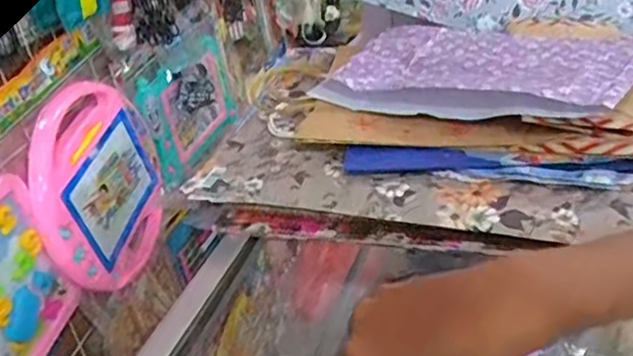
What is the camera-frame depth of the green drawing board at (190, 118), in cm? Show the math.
Opposite edges: (209, 33), (168, 186)
Physical size across the line of sight ≈ 28.4 cm
Size in pixels = sqrt((209 - 168)^2 + (186 - 33)^2) = 158 px
Focal length ≈ 600 px
Depth = focal length * physical size / size in pixels = 600 * 28.4 / 158 = 107.8 cm
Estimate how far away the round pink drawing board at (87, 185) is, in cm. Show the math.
Opposite edges: (75, 81), (116, 289)
Physical size across the line of sight ≈ 29.1 cm
Size in pixels = sqrt((116 - 75)^2 + (289 - 81)^2) = 212 px
Depth = focal length * physical size / size in pixels = 600 * 29.1 / 212 = 82.4 cm
